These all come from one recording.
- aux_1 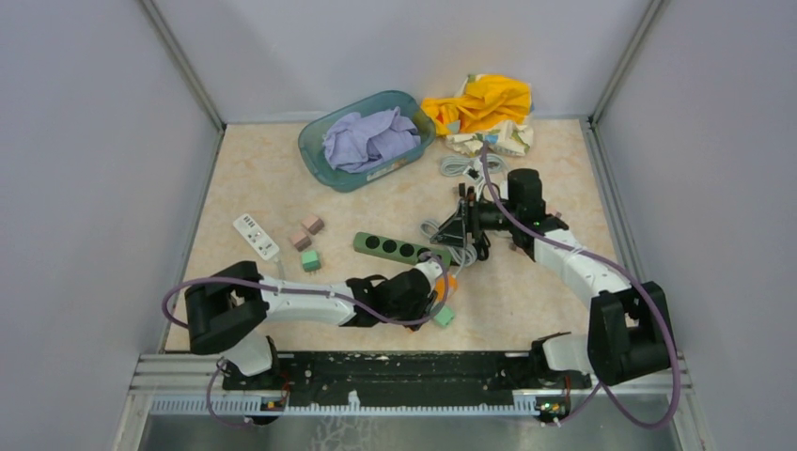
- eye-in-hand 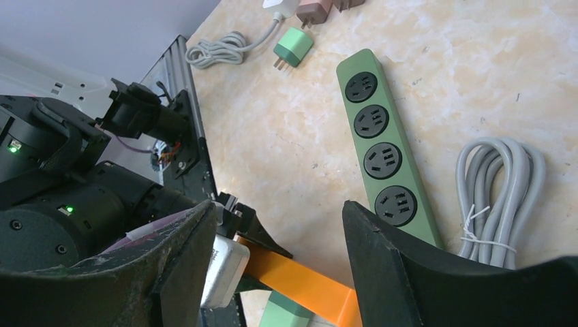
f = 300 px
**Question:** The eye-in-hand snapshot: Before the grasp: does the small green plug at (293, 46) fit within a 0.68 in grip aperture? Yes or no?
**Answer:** No.

